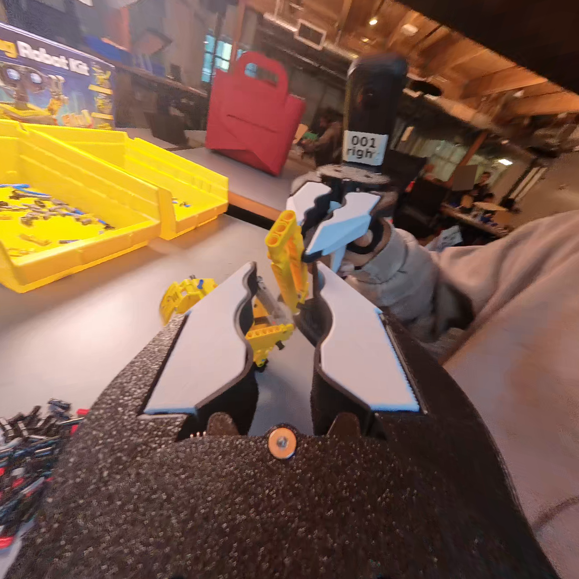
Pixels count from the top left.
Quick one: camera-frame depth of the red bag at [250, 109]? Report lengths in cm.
85.8cm

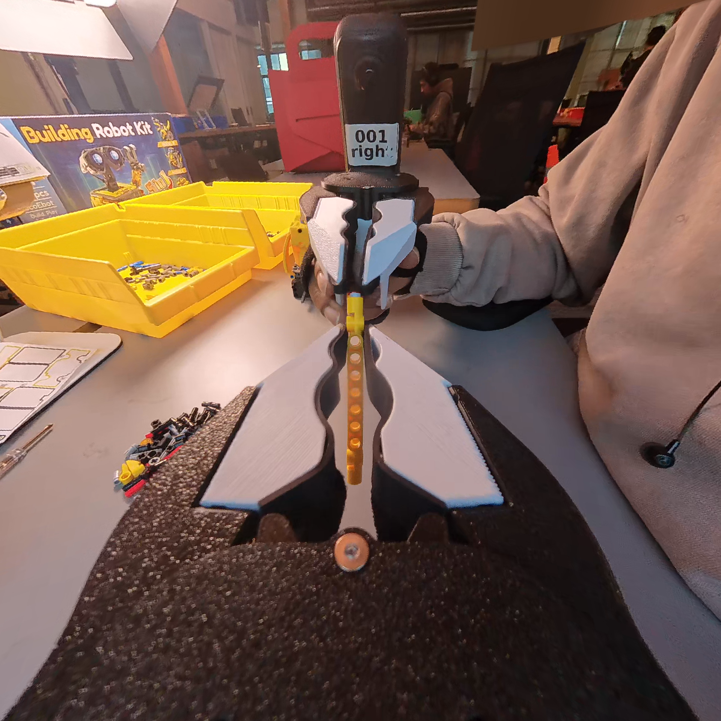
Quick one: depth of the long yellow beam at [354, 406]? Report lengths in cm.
14.1cm

